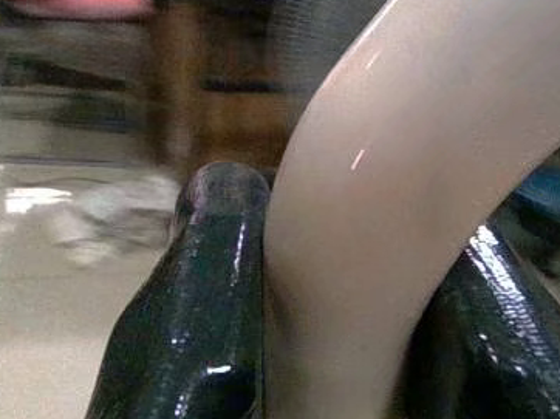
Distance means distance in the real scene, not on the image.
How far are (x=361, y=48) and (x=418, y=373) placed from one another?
3.6 cm

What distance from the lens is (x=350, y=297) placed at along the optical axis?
0.07m

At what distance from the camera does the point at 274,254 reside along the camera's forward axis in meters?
0.07

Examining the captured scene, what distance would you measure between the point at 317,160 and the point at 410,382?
0.092ft

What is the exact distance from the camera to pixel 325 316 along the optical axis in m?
0.07

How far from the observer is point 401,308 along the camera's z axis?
0.07m

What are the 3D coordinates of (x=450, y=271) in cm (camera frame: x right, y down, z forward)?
(1.8, 0.6, 6.6)

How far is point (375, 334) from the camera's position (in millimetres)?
68

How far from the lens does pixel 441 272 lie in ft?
0.21

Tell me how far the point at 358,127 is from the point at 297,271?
0.056 ft

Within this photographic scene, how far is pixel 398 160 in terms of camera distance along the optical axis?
0.06 m

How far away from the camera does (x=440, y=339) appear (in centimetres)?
6.4

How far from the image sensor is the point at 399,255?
6.4 cm

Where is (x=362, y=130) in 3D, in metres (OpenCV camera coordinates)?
(0.008, -0.008, 0.061)

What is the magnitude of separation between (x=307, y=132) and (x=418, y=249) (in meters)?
0.02

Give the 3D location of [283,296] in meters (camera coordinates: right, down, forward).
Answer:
(0.000, 0.010, 0.071)
